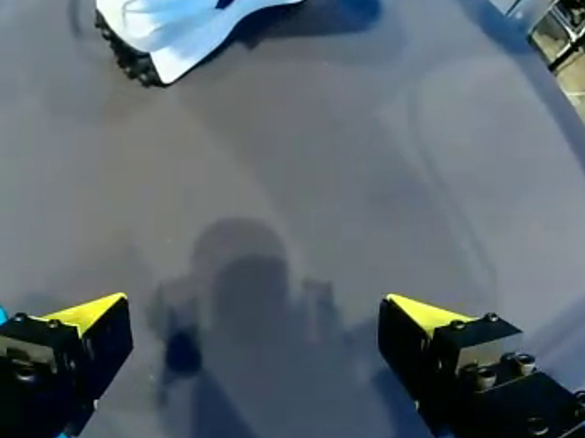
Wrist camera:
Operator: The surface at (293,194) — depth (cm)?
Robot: 27.0 centimeters
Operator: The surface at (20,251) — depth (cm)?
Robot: 23.4 centimeters
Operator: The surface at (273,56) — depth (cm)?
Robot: 29.2 centimeters
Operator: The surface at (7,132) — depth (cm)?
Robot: 24.9 centimeters
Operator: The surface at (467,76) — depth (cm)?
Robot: 31.4 centimeters
